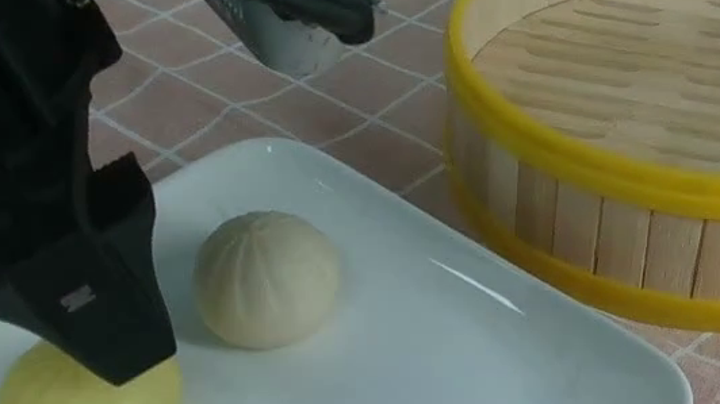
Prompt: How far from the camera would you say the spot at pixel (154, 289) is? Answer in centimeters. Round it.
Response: 35

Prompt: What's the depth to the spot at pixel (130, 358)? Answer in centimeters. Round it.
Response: 35

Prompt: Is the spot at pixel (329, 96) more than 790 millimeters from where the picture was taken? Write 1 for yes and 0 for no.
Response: 0

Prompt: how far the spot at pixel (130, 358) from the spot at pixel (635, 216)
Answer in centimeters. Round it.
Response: 19

